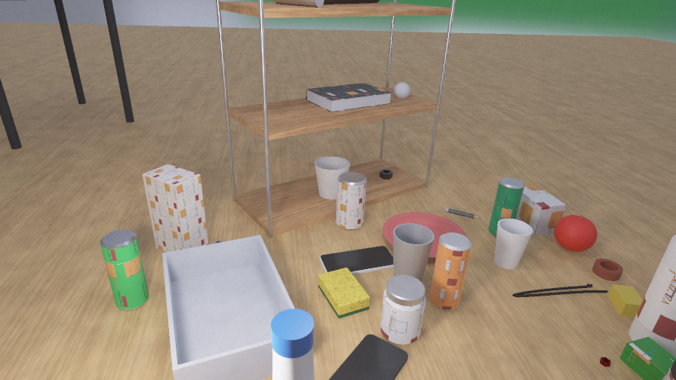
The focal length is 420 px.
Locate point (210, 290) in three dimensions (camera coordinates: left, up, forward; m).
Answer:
(0.232, -0.183, 0.766)

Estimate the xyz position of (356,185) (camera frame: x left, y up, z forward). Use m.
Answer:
(-0.040, 0.011, 0.920)

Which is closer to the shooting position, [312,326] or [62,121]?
[312,326]

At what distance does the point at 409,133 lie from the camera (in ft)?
5.32

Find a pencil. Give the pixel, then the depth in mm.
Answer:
(461, 213), 1050 mm

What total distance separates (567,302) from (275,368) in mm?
672

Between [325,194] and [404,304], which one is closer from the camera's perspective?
[404,304]

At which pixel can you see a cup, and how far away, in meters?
(410, 253), 0.737 meters

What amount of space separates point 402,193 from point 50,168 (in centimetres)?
101.0

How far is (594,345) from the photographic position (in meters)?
0.69

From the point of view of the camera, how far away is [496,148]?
4.940 feet

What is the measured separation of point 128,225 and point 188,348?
1.417 feet

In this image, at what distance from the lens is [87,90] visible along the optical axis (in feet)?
6.60

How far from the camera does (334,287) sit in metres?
0.75

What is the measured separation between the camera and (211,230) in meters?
0.95

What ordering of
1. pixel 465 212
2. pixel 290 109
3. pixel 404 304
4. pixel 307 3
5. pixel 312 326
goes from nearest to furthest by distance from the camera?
pixel 312 326 < pixel 404 304 < pixel 307 3 < pixel 290 109 < pixel 465 212

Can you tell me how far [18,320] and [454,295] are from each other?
2.377 ft

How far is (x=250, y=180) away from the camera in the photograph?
1.19 meters

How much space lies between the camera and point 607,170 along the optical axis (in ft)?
4.44
